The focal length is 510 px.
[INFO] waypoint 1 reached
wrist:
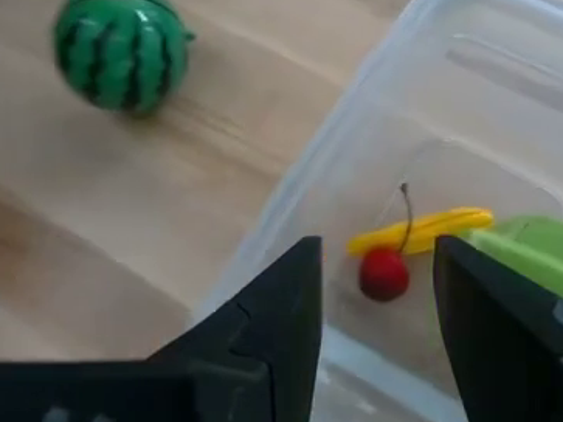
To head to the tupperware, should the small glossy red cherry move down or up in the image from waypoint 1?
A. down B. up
B
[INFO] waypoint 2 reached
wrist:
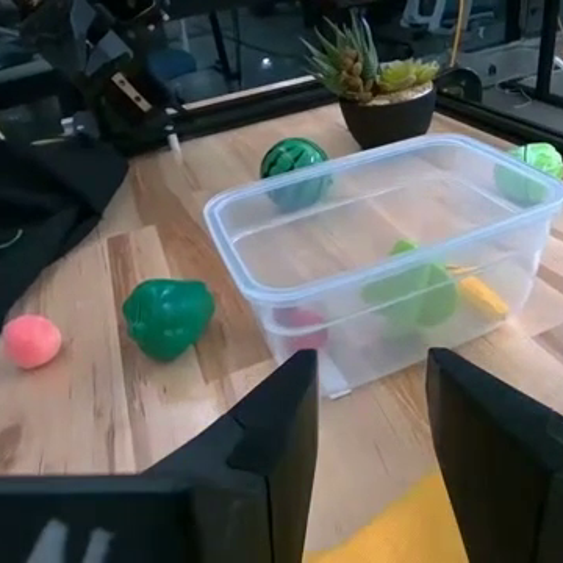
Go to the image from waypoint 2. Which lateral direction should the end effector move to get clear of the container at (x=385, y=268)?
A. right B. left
B
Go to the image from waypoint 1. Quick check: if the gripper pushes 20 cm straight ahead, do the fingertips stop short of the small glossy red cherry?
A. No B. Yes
A
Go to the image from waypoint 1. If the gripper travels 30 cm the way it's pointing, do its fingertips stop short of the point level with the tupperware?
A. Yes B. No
B
